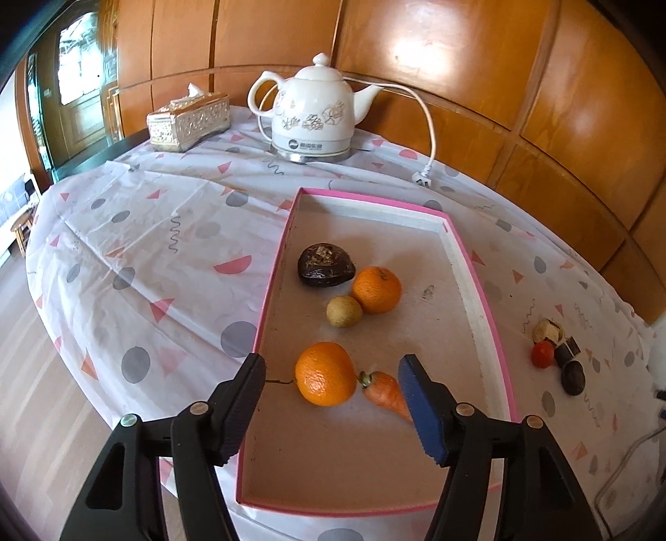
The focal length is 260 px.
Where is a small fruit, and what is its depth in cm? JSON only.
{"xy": [324, 368], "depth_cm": 14.0}
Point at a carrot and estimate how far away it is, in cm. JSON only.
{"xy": [380, 388], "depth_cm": 15.4}
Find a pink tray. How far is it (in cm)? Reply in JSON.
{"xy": [352, 459], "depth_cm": 13.9}
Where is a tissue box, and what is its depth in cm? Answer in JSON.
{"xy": [177, 126], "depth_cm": 35.3}
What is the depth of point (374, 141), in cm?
43.8
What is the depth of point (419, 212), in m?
0.290
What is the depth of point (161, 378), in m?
0.151
